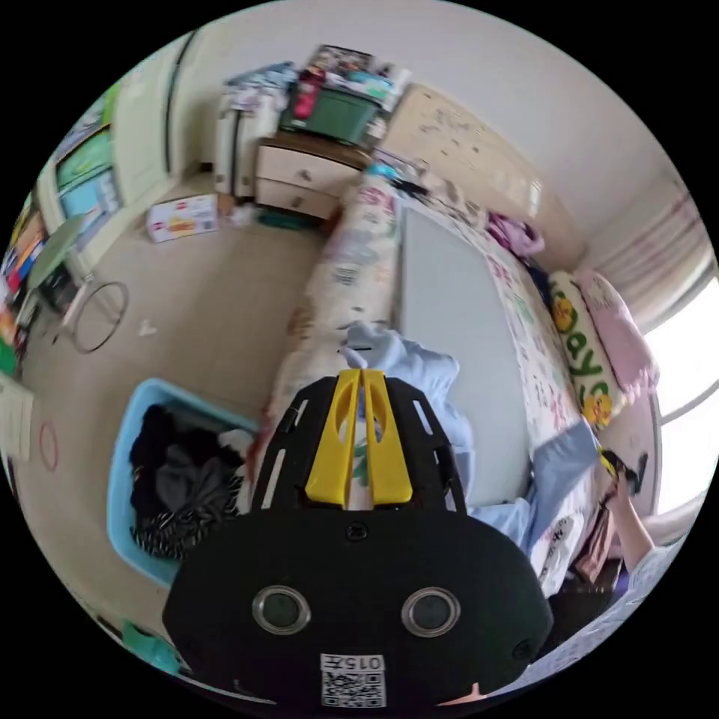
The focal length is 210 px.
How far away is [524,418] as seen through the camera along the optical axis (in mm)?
562

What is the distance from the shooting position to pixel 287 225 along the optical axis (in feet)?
3.824

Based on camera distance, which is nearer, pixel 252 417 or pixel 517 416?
pixel 517 416

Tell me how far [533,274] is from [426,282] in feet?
4.887

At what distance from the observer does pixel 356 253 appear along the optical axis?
549 millimetres

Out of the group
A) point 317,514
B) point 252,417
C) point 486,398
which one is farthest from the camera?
point 252,417

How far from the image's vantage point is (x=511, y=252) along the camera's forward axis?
1244 mm

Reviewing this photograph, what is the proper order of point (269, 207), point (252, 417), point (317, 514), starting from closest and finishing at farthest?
1. point (317, 514)
2. point (252, 417)
3. point (269, 207)

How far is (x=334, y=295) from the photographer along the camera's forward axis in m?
0.473

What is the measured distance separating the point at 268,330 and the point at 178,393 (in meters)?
0.544

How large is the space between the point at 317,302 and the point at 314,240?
1.025 metres

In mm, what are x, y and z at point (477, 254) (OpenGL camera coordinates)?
(581, 571, -889)

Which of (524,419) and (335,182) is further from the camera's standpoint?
(335,182)

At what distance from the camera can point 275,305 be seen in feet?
3.184

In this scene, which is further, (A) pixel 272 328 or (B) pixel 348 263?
(A) pixel 272 328

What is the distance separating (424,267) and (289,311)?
67.2 centimetres

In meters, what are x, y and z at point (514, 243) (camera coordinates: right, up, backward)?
(1.153, 0.933, -1.184)

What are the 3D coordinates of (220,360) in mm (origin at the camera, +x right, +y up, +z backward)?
(-625, 24, -791)

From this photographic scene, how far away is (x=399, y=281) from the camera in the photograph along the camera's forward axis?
0.547 meters

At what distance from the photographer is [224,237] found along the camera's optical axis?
0.994 m

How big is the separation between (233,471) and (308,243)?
128.9 cm

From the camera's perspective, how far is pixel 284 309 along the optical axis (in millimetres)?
979

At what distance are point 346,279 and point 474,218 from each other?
1.128 meters
